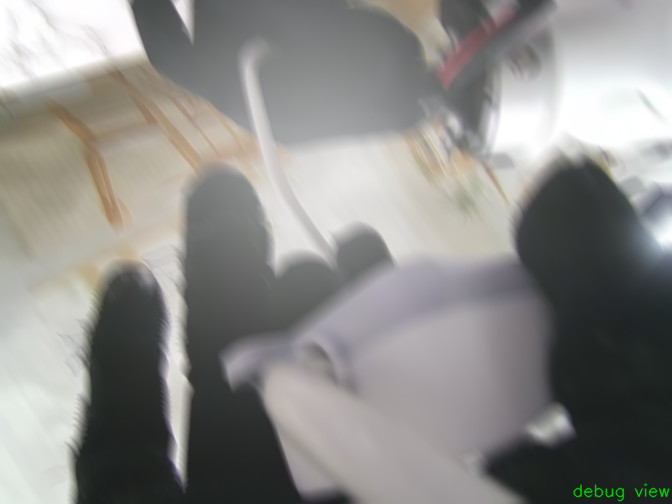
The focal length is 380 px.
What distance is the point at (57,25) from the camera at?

approx. 13.2 inches

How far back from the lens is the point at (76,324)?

approx. 20.9 inches

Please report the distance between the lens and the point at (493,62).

approx. 6.5 inches

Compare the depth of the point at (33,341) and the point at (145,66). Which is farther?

the point at (145,66)

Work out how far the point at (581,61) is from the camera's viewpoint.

approx. 6.1 inches

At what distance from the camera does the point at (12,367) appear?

approx. 19.3 inches

